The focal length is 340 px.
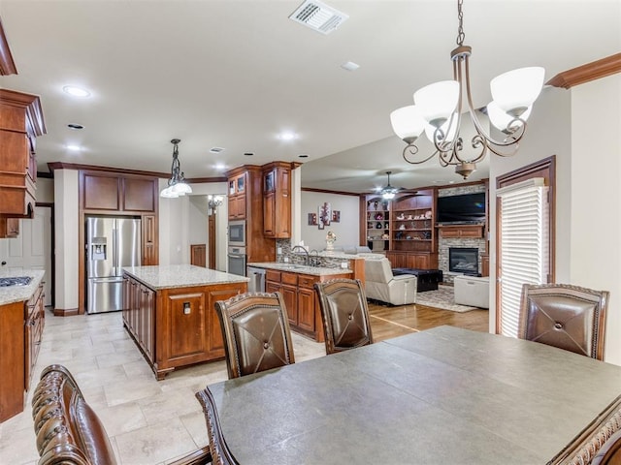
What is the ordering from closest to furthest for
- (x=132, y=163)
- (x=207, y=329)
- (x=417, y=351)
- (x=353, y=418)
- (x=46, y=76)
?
(x=353, y=418) < (x=417, y=351) < (x=46, y=76) < (x=207, y=329) < (x=132, y=163)

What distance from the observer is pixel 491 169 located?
12.7 ft

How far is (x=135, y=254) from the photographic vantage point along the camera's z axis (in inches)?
246

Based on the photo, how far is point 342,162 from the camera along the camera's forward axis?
6551mm

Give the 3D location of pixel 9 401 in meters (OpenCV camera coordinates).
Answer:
(-2.27, 1.27, 2.55)

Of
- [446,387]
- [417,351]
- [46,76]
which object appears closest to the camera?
[446,387]

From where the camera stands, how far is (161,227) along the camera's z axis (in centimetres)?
659

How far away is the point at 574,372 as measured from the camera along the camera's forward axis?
61.6 inches

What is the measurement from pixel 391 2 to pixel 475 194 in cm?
802

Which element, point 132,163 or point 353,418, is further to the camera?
point 132,163

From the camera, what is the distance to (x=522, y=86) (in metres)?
1.51

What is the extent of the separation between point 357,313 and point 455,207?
7.89 m

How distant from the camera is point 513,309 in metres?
3.34

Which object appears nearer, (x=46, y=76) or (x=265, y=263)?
(x=46, y=76)

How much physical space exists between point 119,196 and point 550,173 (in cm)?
641

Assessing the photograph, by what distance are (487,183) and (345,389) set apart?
8.46 meters

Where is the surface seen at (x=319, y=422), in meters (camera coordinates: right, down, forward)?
(0.03, 0.64, 1.15)

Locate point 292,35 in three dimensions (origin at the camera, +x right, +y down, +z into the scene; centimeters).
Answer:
(-11, -122, 209)

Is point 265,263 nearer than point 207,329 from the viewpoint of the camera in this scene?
No

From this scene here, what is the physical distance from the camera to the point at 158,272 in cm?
421

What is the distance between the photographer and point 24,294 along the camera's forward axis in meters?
2.78

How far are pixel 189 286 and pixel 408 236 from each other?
334 inches

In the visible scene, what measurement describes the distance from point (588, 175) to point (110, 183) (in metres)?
6.71
